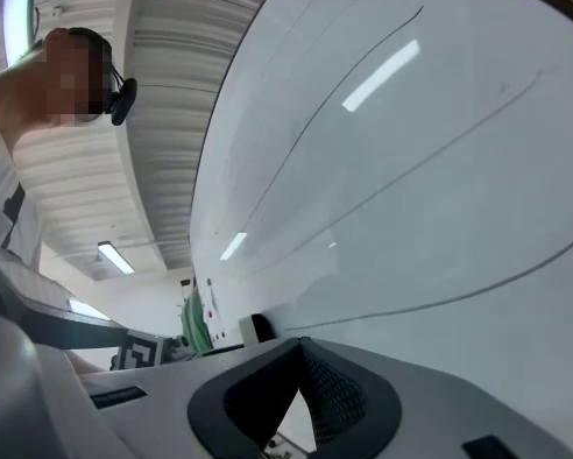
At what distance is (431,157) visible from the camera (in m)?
0.082

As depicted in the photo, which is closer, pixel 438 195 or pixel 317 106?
pixel 438 195

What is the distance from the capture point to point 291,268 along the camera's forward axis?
0.200m

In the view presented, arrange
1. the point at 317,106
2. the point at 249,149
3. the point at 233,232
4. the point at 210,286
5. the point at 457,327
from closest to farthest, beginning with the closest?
the point at 457,327, the point at 317,106, the point at 249,149, the point at 233,232, the point at 210,286

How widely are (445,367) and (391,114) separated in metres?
0.180

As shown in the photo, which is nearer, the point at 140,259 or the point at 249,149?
the point at 249,149

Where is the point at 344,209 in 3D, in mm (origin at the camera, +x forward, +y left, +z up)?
(138, -47, 17)

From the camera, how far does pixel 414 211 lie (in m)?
0.093

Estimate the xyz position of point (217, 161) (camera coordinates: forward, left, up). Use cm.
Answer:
(46.1, 19.0, 18.8)

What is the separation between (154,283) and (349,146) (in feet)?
15.340

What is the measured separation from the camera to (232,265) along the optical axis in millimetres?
385

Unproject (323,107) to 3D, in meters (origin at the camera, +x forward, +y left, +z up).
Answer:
(0.153, -0.033, 0.119)

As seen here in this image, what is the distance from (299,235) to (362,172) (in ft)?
0.299

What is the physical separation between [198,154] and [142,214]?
120.8cm

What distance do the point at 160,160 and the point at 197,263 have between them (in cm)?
170.9

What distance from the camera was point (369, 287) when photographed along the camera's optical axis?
0.118 meters

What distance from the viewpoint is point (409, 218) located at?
0.313ft

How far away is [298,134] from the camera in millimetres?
183

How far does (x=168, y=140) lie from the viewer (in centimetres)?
165.6

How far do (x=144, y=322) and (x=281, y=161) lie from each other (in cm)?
443.9

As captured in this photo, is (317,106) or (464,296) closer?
(464,296)

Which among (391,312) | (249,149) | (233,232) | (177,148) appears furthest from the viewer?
(177,148)

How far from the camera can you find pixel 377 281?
0.113m
